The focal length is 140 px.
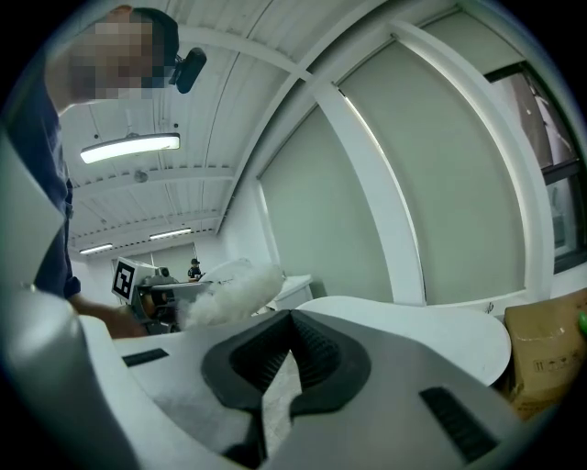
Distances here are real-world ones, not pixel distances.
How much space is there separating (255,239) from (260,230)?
271 mm

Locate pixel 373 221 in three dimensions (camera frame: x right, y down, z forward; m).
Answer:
(0.613, -0.131, 0.973)

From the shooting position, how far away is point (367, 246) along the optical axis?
1.04 metres

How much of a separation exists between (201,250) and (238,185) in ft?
9.26

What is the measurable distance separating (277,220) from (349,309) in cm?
143.1

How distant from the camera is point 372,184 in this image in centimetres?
82.7

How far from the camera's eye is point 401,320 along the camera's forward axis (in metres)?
0.70

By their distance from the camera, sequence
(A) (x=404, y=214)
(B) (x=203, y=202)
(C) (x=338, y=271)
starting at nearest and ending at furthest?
(A) (x=404, y=214) < (C) (x=338, y=271) < (B) (x=203, y=202)

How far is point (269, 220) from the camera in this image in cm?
211.6

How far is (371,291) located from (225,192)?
10.297ft

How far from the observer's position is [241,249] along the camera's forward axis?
3.00 meters

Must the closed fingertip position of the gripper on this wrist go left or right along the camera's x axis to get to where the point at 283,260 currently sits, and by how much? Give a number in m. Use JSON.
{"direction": "left", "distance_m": 0.134}

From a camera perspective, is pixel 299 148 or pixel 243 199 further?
pixel 243 199

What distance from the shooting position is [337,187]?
1.16m

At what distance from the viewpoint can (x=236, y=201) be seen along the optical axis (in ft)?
9.21

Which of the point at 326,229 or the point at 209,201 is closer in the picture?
the point at 326,229

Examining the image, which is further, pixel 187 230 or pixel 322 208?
pixel 187 230

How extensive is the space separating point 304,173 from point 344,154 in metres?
0.48

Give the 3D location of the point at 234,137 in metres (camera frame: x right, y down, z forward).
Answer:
(-0.808, -1.386, 1.560)

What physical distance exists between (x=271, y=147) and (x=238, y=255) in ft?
8.26

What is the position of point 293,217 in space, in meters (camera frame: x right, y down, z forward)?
(0.004, -0.263, 1.667)

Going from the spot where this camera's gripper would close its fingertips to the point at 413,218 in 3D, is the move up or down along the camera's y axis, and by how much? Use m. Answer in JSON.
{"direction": "up", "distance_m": 0.191}

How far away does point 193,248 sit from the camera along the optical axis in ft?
13.08

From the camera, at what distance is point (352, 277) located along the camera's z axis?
3.890ft

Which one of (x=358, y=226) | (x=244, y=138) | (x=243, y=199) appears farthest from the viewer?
(x=243, y=199)

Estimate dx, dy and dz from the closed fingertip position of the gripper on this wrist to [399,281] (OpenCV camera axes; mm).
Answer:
(708, 229, 662)

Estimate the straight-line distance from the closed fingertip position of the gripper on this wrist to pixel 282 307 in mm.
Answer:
1209
